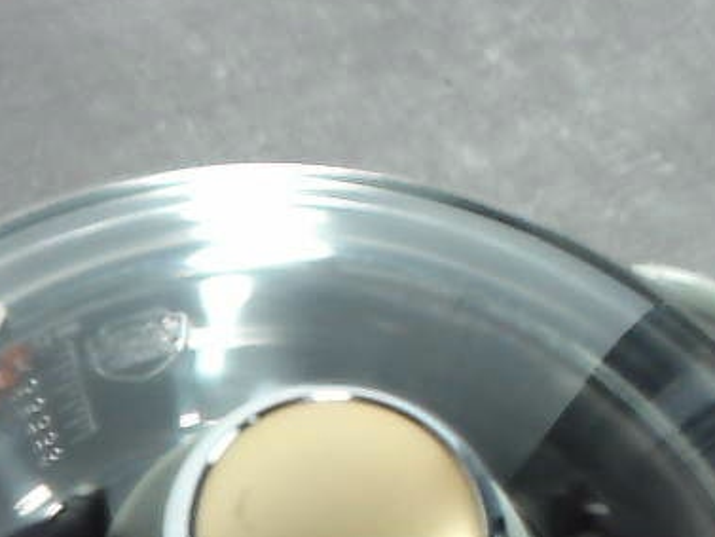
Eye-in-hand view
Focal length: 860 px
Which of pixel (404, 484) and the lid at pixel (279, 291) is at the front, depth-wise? pixel (404, 484)
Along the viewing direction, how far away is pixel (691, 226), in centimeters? about 42.1 cm
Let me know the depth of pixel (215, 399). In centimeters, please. about 20.5 cm
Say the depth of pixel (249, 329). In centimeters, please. about 21.2 cm
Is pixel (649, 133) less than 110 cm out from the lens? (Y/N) Y
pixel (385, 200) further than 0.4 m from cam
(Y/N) N
